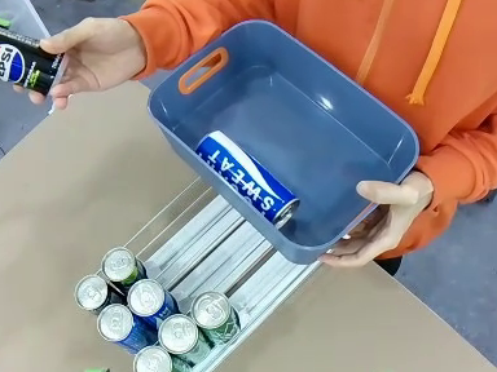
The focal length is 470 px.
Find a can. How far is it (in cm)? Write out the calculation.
Location: (253, 181)
Edges: (205, 138), (292, 216)
Span in the image = √((292 − 205)² + (216 − 138)²) = 117 px
Real span ≈ 13.6 cm
Distance = focal length × real span / span in the image = 470 × 13.6 / 117 = 54.6 cm
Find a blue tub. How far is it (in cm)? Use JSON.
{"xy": [255, 87], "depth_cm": 62.0}
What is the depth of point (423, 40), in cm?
44.0
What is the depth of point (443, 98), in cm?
47.5
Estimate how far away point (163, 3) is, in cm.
51.8
